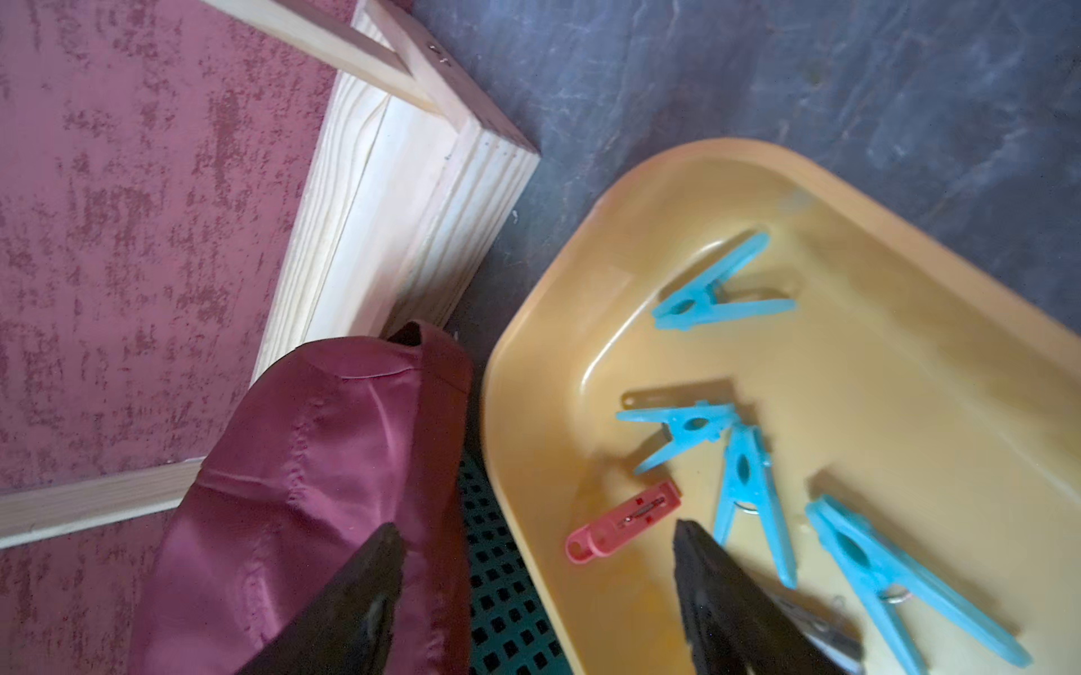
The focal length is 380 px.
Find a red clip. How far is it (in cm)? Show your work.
Pixel: (622, 519)
Opposite edges: (567, 557), (679, 492)
Apparent span = √((679 − 567)² + (557 − 492)²) = 129 px
True span ≈ 5.9 cm
Distance = focal length × true span ÷ apparent span = 380 × 5.9 ÷ 129 = 17.4 cm
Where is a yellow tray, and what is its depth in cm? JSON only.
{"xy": [878, 409], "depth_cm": 13.4}
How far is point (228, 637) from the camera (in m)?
0.178
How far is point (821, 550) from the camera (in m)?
0.144
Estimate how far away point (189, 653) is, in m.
0.183
